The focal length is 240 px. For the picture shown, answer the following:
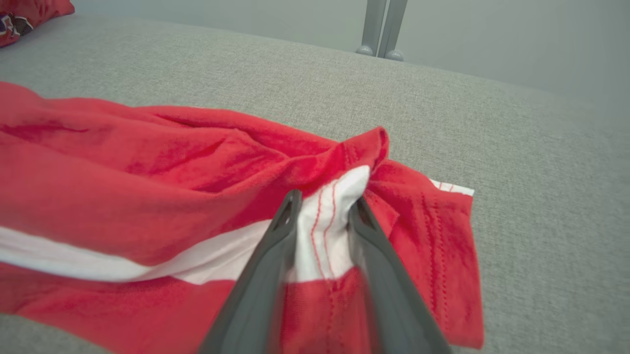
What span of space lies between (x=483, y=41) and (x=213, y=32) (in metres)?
0.487

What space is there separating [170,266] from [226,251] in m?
0.026

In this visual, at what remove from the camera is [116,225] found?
0.303 ft

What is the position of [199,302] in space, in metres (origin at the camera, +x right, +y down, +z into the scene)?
(-0.050, 0.054, 0.104)

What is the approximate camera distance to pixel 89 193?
9.0 cm

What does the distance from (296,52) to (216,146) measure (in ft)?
0.693

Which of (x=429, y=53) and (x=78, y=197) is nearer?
(x=78, y=197)

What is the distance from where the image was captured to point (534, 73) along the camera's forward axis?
1.531 ft

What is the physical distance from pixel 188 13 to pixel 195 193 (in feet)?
2.331

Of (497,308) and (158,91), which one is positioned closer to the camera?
(497,308)

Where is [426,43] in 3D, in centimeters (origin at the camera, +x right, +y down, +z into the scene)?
(22.9, -27.6, 49.4)

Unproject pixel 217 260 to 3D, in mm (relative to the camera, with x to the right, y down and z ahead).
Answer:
(-44, 38, 109)

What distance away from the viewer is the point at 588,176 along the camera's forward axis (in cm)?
17.1

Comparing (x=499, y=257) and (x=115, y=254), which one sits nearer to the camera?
(x=115, y=254)

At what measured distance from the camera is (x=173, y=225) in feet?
0.318

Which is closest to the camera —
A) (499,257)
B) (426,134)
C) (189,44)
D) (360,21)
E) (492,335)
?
(492,335)

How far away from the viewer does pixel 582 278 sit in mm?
126

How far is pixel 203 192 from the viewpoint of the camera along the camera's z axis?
99 millimetres

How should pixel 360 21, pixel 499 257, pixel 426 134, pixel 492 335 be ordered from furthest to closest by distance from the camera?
pixel 360 21 → pixel 426 134 → pixel 499 257 → pixel 492 335

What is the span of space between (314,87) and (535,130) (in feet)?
0.635

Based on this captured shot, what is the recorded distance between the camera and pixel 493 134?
0.192m

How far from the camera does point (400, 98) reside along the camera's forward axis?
217 millimetres
